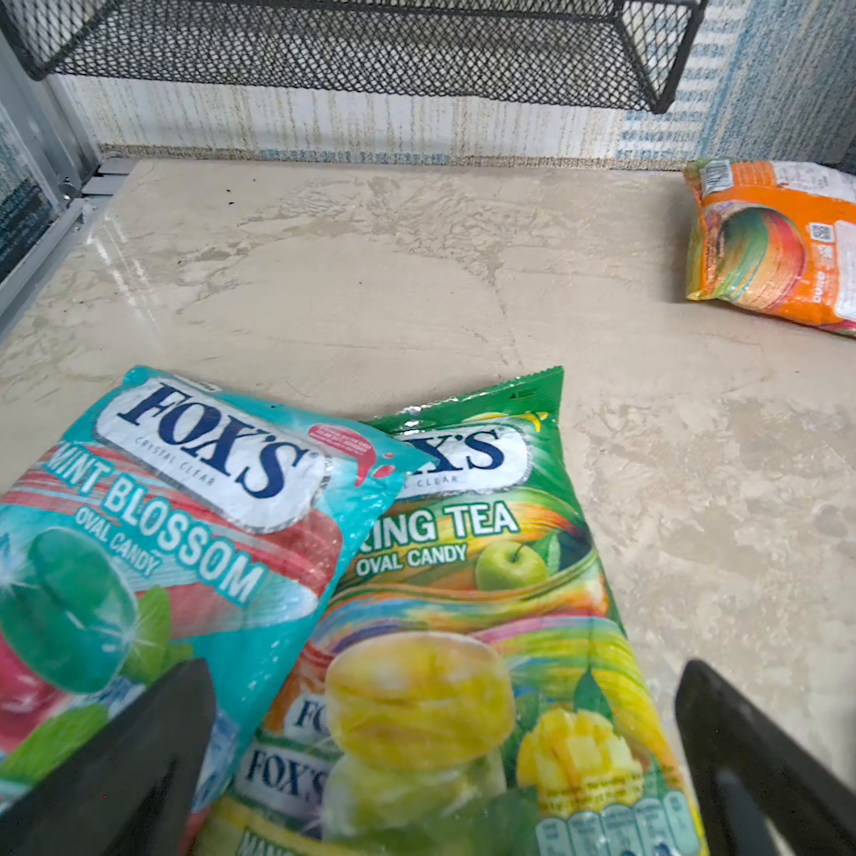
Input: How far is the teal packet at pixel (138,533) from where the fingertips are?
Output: Approx. 10.1 cm.
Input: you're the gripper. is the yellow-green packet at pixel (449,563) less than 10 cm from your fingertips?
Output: Yes.
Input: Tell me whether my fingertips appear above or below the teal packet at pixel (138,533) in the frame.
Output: Below.
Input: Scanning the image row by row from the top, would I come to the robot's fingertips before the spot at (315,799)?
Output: Yes.
